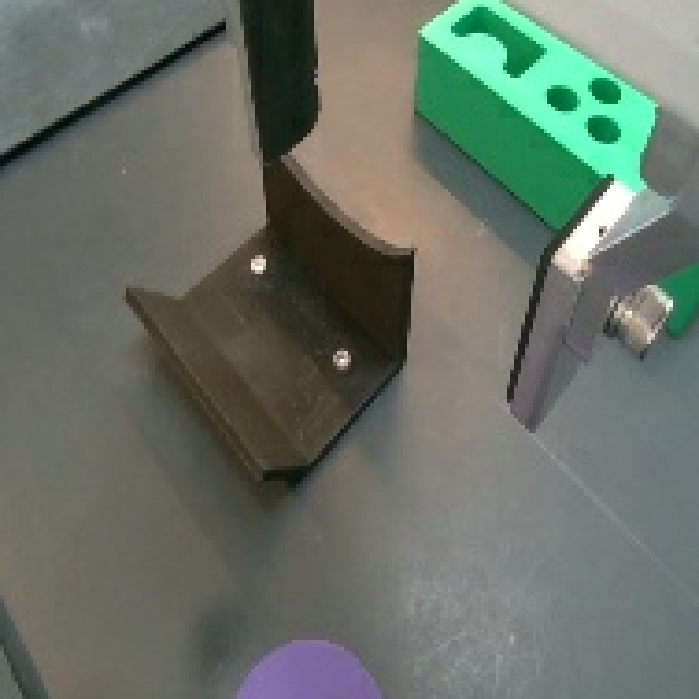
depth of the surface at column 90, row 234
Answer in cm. 39.5
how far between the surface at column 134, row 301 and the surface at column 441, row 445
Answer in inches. 7.1
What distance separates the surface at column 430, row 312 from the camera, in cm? 36.2
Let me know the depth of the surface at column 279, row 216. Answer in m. 0.368
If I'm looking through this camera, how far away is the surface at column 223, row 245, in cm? 38.9
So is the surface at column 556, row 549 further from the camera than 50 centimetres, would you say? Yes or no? No.
